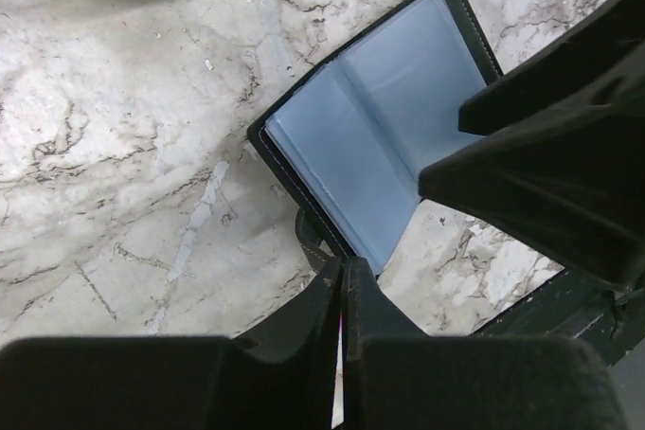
**Question:** what's the side-to-side gap from the fingers to the card holder near (359, 126)
(in cm)
**Answer:** 0.5 cm right

**Question:** Looking down the gripper's axis, how far ahead of the tips is the card holder near (359, 126)? (in cm)
**Answer:** Approximately 9.4 cm

